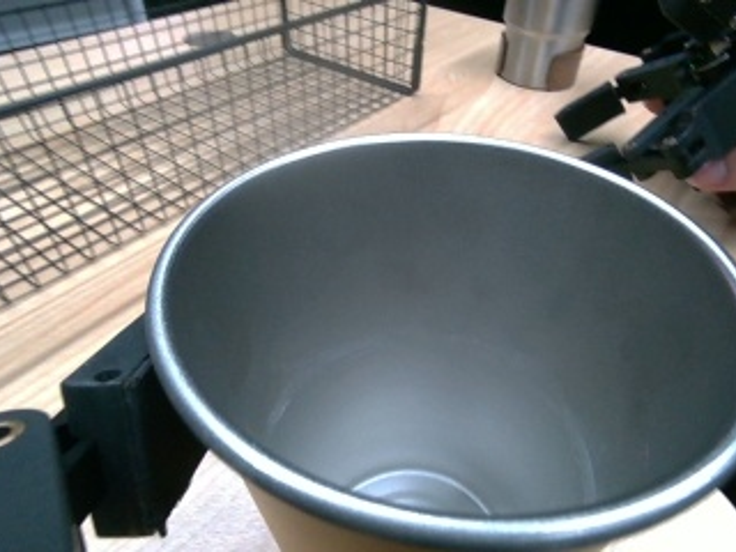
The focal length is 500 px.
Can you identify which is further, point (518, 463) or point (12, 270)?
point (12, 270)

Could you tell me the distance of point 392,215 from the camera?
9.8cm

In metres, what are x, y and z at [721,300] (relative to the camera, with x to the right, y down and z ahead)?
(0.049, 0.003, 0.067)

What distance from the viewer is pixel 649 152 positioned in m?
0.236

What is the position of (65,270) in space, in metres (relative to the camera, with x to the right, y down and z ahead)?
(-0.142, -0.003, 0.238)

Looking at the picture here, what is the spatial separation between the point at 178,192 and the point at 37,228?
72mm

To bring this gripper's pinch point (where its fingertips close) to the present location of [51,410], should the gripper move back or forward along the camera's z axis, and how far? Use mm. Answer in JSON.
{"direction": "forward", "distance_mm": 73}

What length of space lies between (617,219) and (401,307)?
1.96 inches

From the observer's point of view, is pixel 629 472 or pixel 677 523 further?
pixel 677 523

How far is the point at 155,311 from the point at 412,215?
5.3cm

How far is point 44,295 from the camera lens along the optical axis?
0.228 meters

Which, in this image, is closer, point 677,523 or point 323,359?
point 323,359

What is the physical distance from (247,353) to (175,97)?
35.4 cm

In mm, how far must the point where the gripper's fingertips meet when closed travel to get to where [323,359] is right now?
27

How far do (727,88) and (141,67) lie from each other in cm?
26.1

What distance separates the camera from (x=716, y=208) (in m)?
0.285

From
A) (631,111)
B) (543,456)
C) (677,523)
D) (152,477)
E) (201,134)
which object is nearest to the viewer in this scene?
(152,477)

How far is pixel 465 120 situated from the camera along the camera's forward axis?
35.9 cm

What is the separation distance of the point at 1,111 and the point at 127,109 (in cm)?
20.5

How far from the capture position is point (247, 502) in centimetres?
16.4

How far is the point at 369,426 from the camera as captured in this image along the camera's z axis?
136 mm

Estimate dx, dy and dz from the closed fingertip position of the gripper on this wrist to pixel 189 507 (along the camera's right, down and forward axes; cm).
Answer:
(-7.2, 6.9, 5.1)

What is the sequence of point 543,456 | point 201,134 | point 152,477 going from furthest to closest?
1. point 201,134
2. point 543,456
3. point 152,477

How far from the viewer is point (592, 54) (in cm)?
47.7

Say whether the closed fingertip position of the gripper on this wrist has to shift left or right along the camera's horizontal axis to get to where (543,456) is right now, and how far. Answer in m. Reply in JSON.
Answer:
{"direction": "right", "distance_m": 0.024}

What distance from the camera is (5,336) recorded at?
21.0cm

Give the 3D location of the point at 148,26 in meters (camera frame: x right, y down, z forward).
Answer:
(-0.224, -0.255, 0.512)
